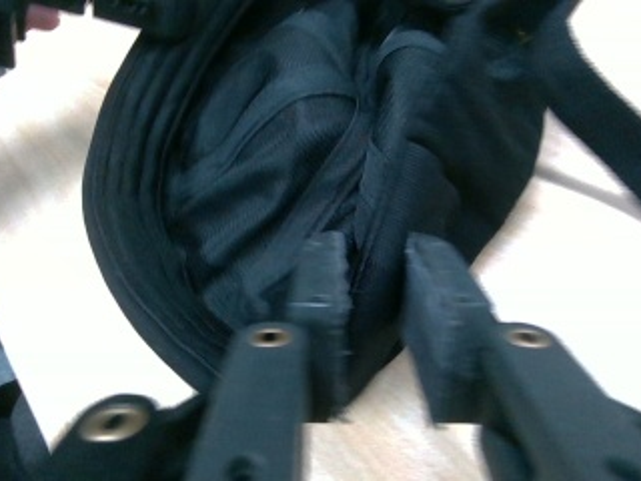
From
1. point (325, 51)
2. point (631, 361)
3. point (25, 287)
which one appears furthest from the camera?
point (25, 287)

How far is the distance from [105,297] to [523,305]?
15.9cm

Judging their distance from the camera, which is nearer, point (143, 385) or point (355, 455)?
point (355, 455)

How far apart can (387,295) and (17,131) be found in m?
0.282

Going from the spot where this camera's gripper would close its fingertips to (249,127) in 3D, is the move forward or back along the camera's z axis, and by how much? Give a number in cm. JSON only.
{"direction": "forward", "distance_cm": 5.6}

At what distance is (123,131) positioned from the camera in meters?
0.166

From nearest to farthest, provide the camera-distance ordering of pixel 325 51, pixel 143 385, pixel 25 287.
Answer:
pixel 143 385, pixel 325 51, pixel 25 287

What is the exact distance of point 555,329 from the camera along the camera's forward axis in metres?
0.121

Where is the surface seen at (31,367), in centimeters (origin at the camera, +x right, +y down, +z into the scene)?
(-11.5, 5.0, 17.5)

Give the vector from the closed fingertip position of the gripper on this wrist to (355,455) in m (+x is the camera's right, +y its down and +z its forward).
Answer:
(-0.002, 0.054, 0.009)

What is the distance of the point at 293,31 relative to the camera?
0.182m

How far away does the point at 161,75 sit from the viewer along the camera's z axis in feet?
0.572

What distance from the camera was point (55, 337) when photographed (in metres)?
0.179

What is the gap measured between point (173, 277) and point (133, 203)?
3.5 centimetres

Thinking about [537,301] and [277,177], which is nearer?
[537,301]

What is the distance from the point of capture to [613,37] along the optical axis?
166 millimetres

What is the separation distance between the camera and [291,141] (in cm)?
15.5

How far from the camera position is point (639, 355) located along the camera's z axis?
11.1 centimetres

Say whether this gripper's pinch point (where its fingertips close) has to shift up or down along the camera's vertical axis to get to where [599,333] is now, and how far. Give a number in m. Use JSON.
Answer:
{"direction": "down", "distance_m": 0.019}

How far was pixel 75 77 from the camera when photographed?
0.941 ft

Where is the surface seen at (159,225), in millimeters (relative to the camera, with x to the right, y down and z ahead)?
(-59, -6, 162)

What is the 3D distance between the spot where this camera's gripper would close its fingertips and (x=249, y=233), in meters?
0.052

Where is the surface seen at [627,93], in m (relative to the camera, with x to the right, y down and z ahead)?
(0.110, -0.053, 0.151)

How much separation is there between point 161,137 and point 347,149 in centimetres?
7.5

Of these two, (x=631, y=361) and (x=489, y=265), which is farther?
(x=489, y=265)

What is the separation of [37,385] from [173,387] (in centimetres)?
6.5

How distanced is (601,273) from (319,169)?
9.4cm
